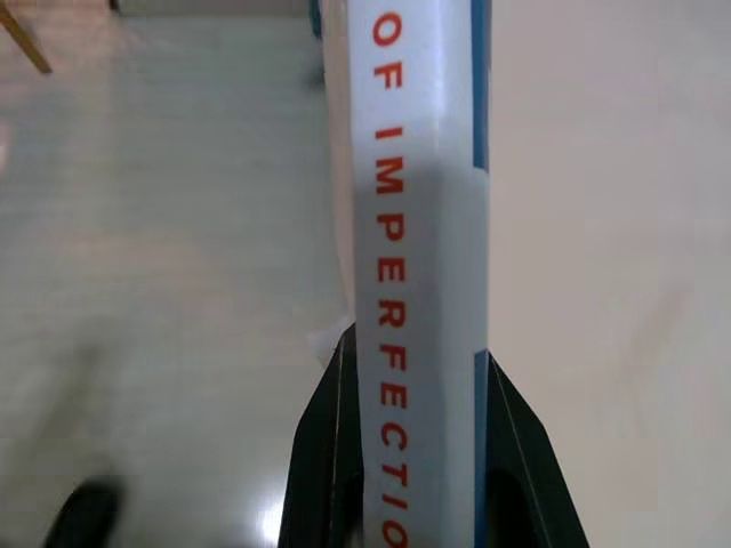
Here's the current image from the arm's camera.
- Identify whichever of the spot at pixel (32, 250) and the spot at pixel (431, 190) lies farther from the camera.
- The spot at pixel (32, 250).
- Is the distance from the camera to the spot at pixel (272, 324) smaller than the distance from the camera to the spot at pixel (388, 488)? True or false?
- False.
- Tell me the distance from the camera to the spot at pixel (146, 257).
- Roughly 90.2 cm.
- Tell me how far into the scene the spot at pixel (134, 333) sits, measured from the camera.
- Roughly 83.8 cm.
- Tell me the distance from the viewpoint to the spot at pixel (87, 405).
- Roughly 79.7 cm.
